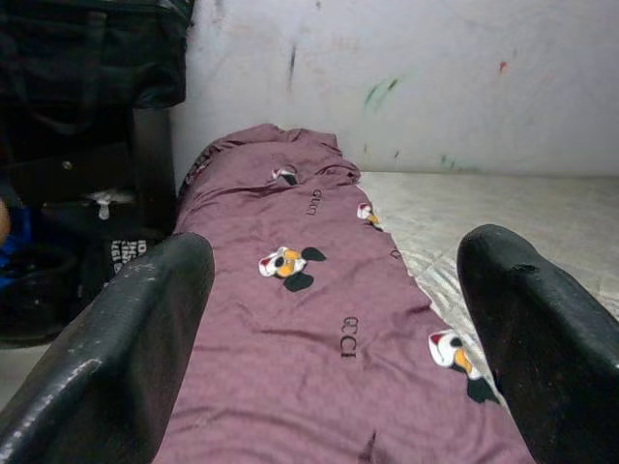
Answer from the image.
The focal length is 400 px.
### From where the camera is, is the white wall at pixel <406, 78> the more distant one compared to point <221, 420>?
yes

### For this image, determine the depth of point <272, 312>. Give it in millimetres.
606 mm

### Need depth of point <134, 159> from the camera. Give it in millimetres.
929 mm

